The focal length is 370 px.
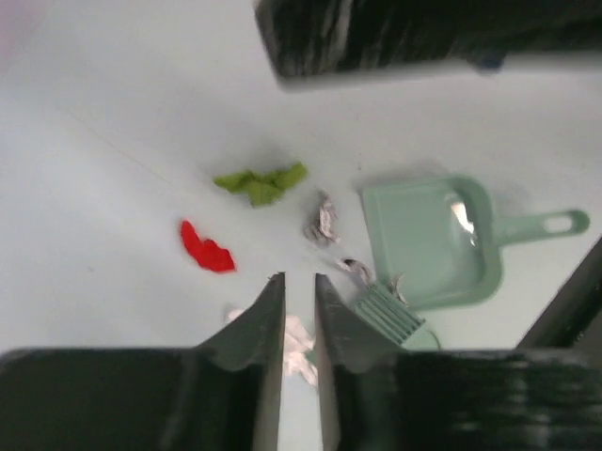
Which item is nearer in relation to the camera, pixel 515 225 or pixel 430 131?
pixel 515 225

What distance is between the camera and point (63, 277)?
454 mm

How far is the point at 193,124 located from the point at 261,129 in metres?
0.085

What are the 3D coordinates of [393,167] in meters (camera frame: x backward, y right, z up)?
(-0.411, 0.100, 0.068)

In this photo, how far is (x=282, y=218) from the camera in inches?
16.70

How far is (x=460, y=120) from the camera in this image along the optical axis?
1.326 ft

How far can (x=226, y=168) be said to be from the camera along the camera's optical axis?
0.434 m

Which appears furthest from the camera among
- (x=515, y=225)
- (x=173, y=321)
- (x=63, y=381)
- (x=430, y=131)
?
(x=173, y=321)

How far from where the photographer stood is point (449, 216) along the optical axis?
15.84 inches

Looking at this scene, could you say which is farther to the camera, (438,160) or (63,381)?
(438,160)

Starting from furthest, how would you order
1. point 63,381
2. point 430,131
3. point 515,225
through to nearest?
point 430,131, point 515,225, point 63,381

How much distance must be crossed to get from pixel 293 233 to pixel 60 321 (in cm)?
31.2

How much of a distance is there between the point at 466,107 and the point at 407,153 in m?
0.081

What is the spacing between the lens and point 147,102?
0.449m

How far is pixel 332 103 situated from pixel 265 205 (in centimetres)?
14.0

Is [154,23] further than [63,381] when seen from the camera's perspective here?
Yes

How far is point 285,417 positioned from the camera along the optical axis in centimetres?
41.5

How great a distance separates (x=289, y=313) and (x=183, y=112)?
27.1 centimetres

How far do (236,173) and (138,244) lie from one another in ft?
0.487

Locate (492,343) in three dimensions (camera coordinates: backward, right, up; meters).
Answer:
(-0.394, 0.203, -0.124)

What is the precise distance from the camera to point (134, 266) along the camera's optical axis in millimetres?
444

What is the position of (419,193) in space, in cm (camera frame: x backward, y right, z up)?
(-40.7, 12.7, 3.9)

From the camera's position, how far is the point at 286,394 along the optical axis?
16.37 inches
